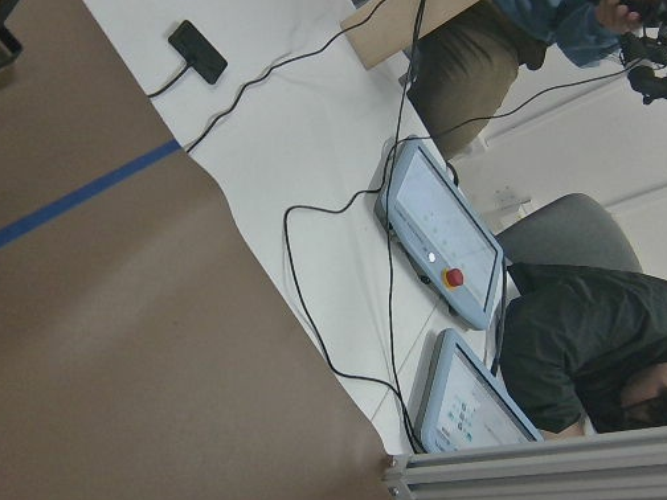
does the surface at (620, 327) sit further than 0.65 metres away from the lens
Answer yes or no.
yes
Order the surface at (657, 220) and the surface at (618, 307) by distance to the camera: which is closest?
the surface at (618, 307)
How far does the surface at (596, 328) sit from the surface at (620, 327) (metres)?
0.045 metres
